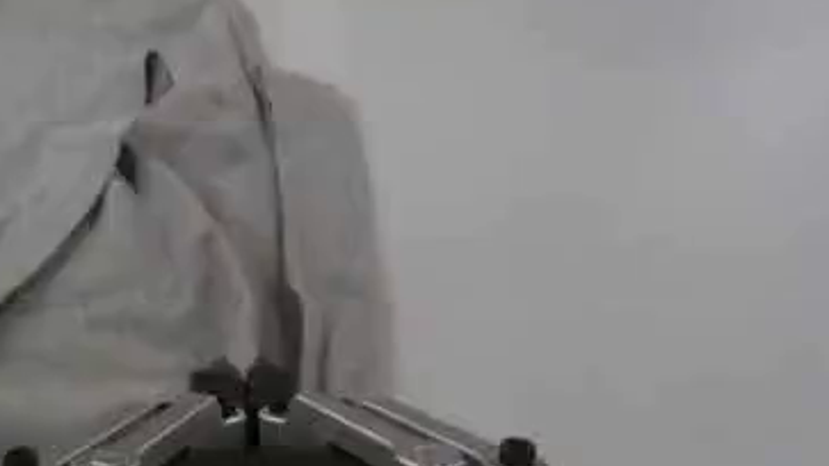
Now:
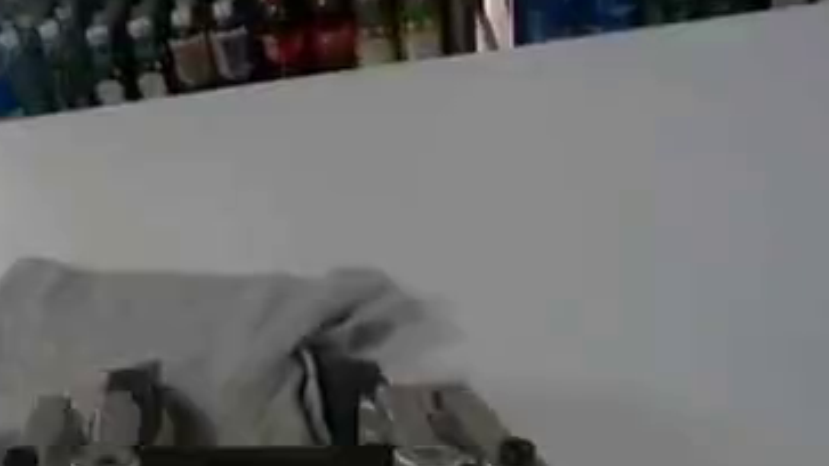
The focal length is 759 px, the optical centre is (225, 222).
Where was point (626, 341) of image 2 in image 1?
out of view
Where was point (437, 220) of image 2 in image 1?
out of view
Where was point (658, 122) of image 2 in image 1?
out of view
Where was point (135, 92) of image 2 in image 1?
out of view
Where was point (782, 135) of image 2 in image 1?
out of view
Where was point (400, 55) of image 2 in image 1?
out of view
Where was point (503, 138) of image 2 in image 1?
out of view
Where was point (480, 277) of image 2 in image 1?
out of view
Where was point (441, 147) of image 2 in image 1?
out of view
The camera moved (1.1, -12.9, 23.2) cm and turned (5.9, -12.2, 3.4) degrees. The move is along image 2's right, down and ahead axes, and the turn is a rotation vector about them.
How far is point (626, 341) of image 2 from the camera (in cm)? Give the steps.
Match in image 1: out of view, so can't triangulate
Depth by eye: about 21.8 cm
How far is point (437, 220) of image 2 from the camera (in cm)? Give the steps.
Match in image 1: out of view, so can't triangulate
Depth by eye: about 28.1 cm
